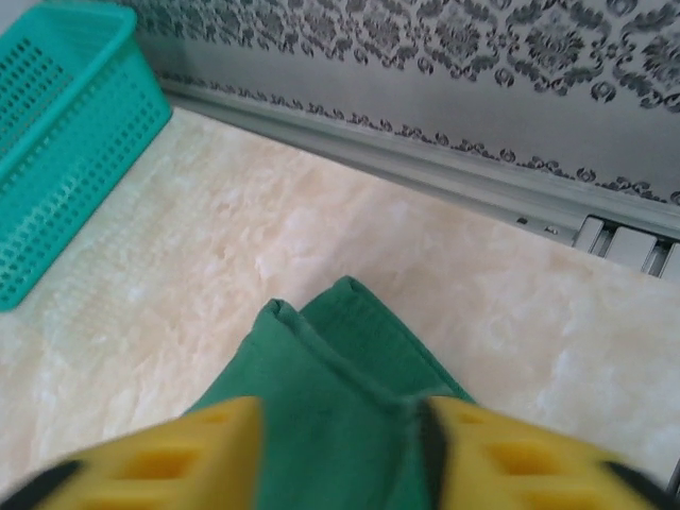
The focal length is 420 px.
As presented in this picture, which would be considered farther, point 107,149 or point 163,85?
point 163,85

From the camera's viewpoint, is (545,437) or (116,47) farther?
(116,47)

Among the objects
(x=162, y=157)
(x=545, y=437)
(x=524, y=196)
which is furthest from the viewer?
(x=162, y=157)

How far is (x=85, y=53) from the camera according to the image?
0.53m

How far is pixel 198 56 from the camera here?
1.641 ft

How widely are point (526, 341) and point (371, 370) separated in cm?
9.2

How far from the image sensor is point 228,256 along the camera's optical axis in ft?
1.16

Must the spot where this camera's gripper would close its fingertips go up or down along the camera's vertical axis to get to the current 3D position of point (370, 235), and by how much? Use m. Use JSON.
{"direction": "up", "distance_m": 0.053}

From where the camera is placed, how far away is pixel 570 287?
0.796 feet

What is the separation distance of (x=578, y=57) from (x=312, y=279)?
215 millimetres

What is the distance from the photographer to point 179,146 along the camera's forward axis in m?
0.45

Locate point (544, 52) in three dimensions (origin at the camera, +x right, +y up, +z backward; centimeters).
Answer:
(11.8, 12.0, -23.9)

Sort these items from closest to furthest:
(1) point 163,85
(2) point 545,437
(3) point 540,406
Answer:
1. (2) point 545,437
2. (3) point 540,406
3. (1) point 163,85

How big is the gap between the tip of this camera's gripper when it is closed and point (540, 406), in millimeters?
172

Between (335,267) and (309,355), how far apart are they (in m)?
0.07

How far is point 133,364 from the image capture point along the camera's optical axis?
1.109 ft

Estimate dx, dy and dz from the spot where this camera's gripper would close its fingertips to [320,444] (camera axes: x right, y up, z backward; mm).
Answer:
(-12, -73, -151)

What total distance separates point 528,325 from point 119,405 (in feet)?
1.00

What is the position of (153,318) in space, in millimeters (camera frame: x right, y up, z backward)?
(-158, -50, -352)

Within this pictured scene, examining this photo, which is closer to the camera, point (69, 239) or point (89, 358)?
point (89, 358)

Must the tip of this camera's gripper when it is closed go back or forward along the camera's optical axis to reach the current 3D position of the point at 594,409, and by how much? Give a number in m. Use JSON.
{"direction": "forward", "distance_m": 0.119}

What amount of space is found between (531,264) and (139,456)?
0.798 feet

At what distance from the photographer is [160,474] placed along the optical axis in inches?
2.85

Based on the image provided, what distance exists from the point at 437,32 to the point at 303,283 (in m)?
0.19

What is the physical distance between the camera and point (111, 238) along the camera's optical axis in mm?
425

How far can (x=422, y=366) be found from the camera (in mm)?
247

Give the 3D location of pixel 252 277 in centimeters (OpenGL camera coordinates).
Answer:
(-7.0, -1.5, -33.3)
